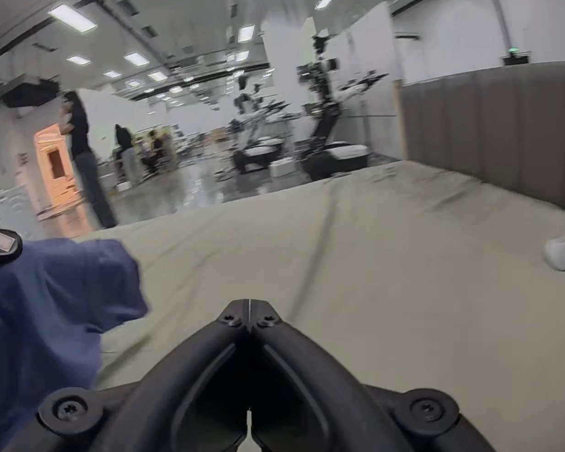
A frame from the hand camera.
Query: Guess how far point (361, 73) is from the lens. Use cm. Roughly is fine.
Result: 291 cm.
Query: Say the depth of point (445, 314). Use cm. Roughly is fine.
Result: 32 cm.
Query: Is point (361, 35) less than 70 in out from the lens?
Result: No.
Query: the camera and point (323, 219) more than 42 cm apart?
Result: Yes.
